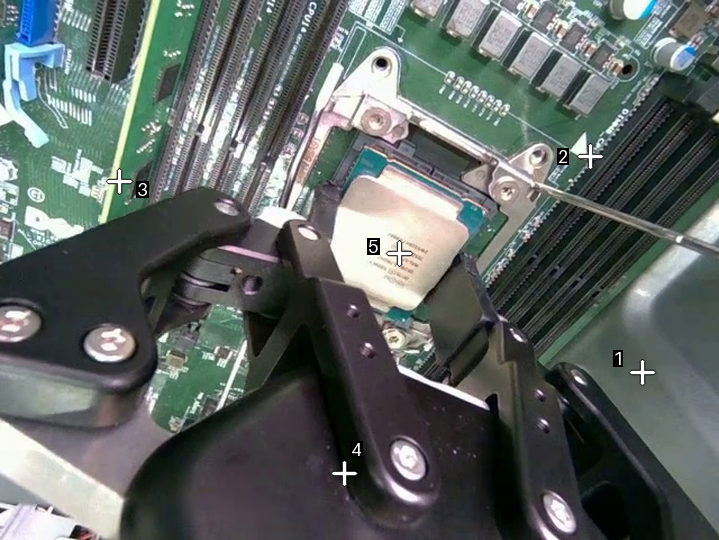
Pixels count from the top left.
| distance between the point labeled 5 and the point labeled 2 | 6.7 centimeters |
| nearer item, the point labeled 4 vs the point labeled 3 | The point labeled 4 |
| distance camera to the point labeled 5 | 14.8 centimeters |
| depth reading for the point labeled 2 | 13.9 centimeters |
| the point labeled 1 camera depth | 15.1 centimeters |
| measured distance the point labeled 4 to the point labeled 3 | 9.1 centimeters |
